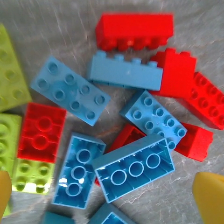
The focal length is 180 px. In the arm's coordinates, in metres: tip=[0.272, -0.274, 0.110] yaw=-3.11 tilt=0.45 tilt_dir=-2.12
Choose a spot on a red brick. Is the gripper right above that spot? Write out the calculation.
Red brick: pixel (43, 131)
Where the gripper would land: (81, 145)
Gap right in the image ≈ -0.032 m
Gap up in the image ≈ 0.014 m
Image right, in the arm's axes = (cos(yaw), sin(yaw)) = (cos(-3.11), sin(-3.11)) = (-1.000, -0.032)
Image up, in the arm's axes = (-sin(yaw), cos(yaw)) = (0.032, -1.000)
Move = gap right * image right + gap up * image up = -0.032 * (-1.000, -0.032) + 0.014 * (0.032, -1.000) = (0.032, -0.013) m
New position = tip + move = (0.272, -0.274) + (0.032, -0.013) = (0.304, -0.287) m
Length of the move = sqrt(0.032^2 + (-0.013)^2) = 0.035 m
Lined up (within 0.02 m)? 0.035 >= 0.02, so no
